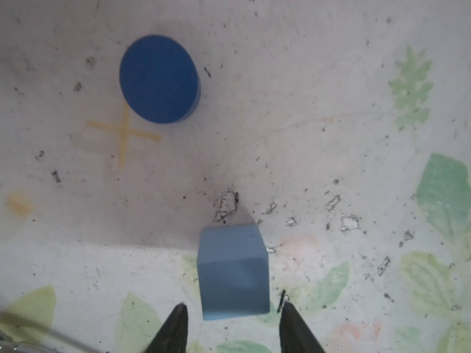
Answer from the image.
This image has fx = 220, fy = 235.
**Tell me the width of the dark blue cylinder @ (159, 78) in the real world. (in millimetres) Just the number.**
30

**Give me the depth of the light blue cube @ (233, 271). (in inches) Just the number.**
3.7

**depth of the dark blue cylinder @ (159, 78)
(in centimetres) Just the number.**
8.7

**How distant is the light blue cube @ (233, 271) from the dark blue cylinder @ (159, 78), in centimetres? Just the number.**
7.9

